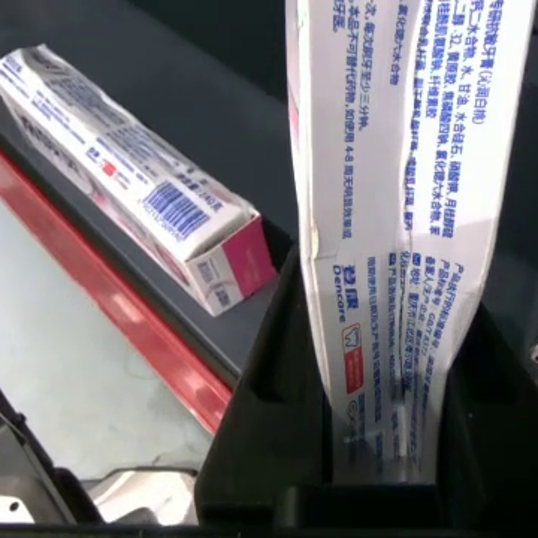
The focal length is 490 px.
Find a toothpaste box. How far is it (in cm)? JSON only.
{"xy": [193, 223], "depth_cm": 23.2}
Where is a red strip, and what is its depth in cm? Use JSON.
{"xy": [199, 389], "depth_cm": 28.1}
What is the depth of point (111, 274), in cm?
30.1
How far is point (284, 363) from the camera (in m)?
0.09
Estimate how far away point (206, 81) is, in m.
0.38
